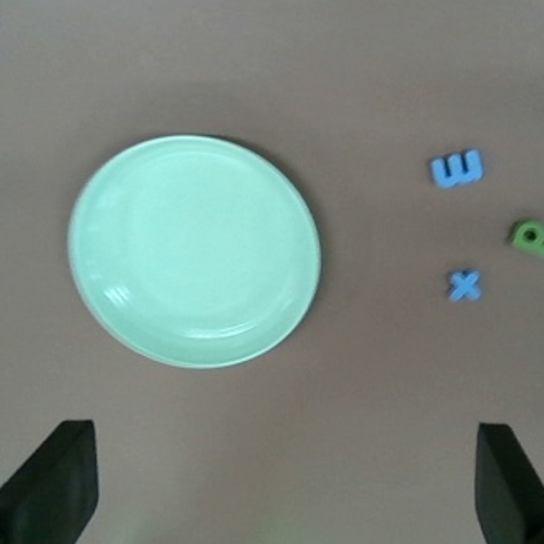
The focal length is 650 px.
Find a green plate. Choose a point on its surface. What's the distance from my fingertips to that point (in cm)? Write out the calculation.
Where the fingertips would meet: at (285, 458), depth: about 16.4 cm
Green plate: at (193, 240), depth: about 53.4 cm
Forward = object depth - fingertip depth = 53.4 - 16.4 = 37.0 cm
Right of the fingertips: about -9.9 cm
Down from the fingertips: about -4.1 cm
Distance = sqrt(forward^2 + right^2 + down^2) = sqrt(37.0^2 + (-9.9)^2 + (-4.1)^2) = 38.5 cm
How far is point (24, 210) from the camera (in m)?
0.534
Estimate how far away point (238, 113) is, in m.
0.504
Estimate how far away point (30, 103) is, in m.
0.506
